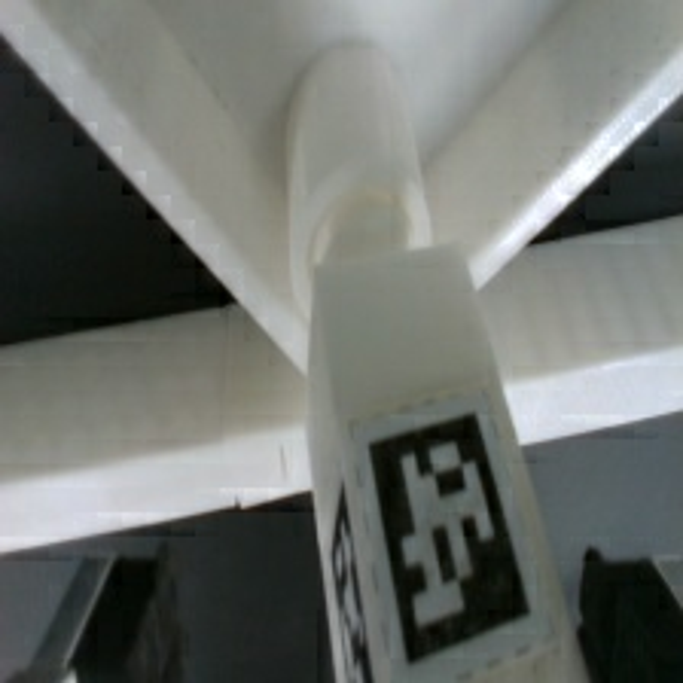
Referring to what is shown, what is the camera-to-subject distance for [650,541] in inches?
10.91

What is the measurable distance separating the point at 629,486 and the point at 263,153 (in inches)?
8.53

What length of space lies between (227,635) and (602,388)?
20.5 cm

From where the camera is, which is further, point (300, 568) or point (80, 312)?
point (300, 568)

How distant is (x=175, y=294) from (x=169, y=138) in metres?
0.06

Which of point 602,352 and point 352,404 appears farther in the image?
point 602,352

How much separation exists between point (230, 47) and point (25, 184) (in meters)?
0.06

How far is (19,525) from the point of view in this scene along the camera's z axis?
0.466 feet

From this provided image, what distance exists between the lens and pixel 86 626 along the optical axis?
2.74 inches

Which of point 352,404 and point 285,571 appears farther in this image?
point 285,571

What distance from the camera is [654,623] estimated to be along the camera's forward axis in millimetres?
70

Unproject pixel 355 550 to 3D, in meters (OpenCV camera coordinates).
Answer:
(0.001, 0.018, 0.072)

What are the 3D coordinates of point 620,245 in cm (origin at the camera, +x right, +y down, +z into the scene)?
(9.0, -1.7, 16.0)

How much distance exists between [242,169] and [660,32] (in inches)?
3.64

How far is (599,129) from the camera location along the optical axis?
10.3cm

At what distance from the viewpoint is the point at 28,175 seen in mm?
128

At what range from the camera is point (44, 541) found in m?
0.15

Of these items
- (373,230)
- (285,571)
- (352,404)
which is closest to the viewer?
(352,404)

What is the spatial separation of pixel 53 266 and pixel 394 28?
10.6 centimetres

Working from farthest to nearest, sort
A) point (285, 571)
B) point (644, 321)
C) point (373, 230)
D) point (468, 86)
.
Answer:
point (285, 571) → point (644, 321) → point (468, 86) → point (373, 230)

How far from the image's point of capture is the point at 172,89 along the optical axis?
10.2cm

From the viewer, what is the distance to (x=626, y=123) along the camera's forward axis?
101 millimetres

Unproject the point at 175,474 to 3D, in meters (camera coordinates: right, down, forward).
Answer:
(-0.050, 0.023, 0.141)
